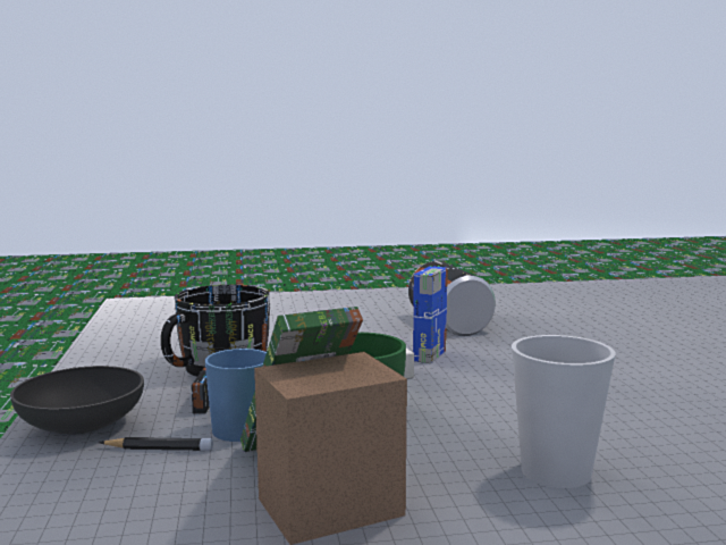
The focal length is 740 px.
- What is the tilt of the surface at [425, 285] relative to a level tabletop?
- 90°
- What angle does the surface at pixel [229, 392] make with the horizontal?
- 87°
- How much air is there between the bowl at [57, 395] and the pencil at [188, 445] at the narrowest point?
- 14 mm
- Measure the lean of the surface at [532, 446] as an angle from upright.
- 7°
